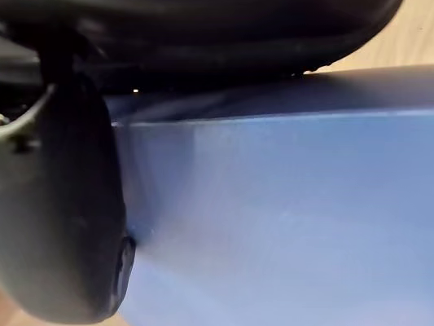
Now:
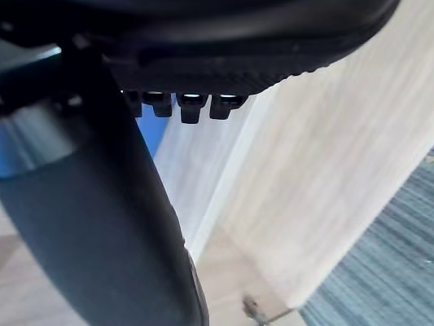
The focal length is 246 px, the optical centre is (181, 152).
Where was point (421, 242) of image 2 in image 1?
out of view
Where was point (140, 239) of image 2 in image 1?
on the gripper
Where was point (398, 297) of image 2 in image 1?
out of view
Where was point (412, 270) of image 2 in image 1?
out of view
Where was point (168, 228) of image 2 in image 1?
on the gripper
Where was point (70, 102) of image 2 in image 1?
on the gripper
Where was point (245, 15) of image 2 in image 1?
on the gripper
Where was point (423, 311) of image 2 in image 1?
out of view
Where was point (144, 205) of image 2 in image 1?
on the gripper
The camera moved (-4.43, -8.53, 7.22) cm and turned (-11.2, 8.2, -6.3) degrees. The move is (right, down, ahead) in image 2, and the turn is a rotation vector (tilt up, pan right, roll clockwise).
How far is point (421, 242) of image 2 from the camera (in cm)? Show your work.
In image 1: out of view, so can't triangulate
Depth ≈ 43.9 cm
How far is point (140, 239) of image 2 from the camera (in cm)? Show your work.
In image 1: it moves with the camera, so can't triangulate
Depth ≈ 6.1 cm
